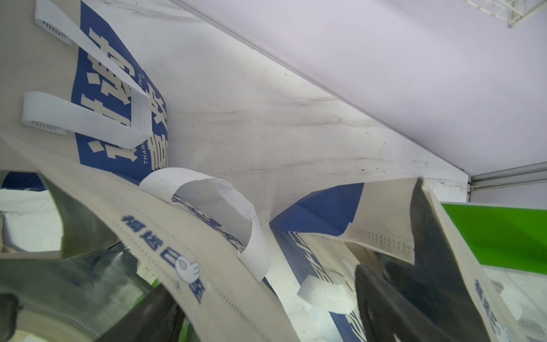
**Question:** sideways move needed to align with the white handle seen at <52, 114>, in cm? Round it. Just the number. Count right as positive.
**Answer:** -18

**Question:** Based on the wrist camera, what up or down move of the end effector aligns it with the white handle seen at <52, 114>, in cm? Round it. Just the number. Positive means down.
**Answer:** -5

**Question:** Is the white handle seen at <52, 114> beyond where the jaws end up after a 20 cm advance along their pointing direction? (Y/N)
**Answer:** N

